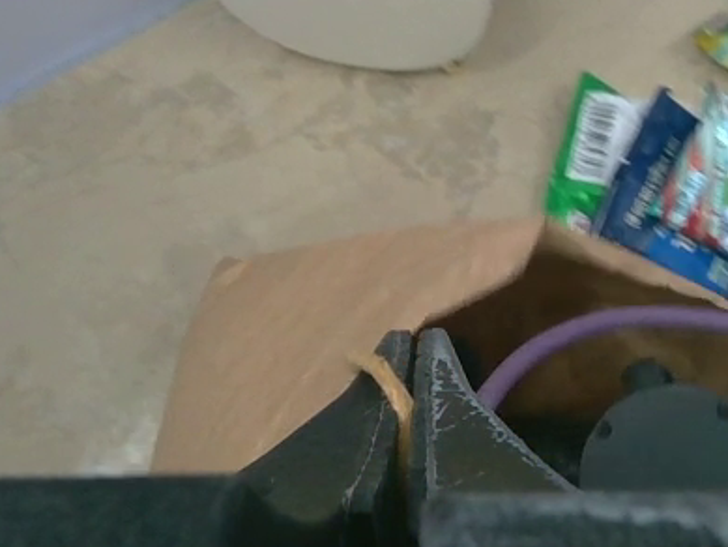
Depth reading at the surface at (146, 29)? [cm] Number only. 68.8
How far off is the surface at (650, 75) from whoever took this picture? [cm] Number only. 59.3
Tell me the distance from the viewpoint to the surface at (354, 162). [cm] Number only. 60.8
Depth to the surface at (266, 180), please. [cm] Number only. 61.4
